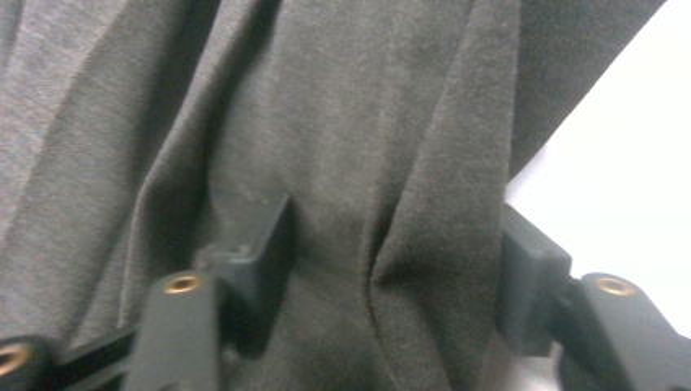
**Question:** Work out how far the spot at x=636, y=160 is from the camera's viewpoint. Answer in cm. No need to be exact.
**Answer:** Roughly 10 centimetres from the viewpoint.

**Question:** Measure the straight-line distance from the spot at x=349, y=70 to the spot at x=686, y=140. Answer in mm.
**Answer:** Just about 95 millimetres.

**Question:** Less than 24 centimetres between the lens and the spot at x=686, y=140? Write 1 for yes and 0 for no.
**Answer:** 1

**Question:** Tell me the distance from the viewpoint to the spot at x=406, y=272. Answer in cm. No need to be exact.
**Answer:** Looks like 8 centimetres.

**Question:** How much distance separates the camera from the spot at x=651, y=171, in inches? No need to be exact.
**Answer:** Roughly 4 inches from the viewpoint.

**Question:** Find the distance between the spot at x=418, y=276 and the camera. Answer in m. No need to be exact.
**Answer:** 0.08 metres.

